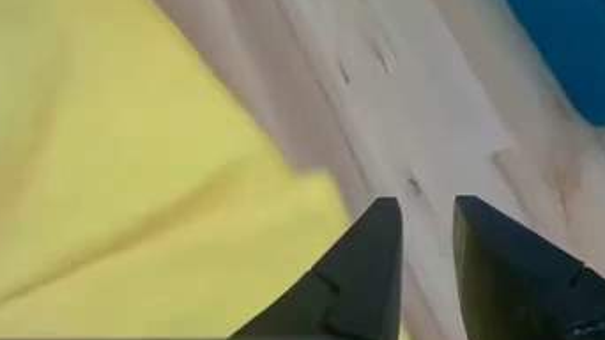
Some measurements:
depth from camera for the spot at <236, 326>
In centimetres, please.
roughly 25.8 centimetres
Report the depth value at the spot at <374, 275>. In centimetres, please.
roughly 7.4 centimetres
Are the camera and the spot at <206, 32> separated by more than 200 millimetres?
yes
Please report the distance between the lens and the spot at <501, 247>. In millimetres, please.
roughly 80 millimetres
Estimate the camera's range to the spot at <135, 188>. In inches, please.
roughly 10.7 inches
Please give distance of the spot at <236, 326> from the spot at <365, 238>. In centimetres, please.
roughly 18.5 centimetres
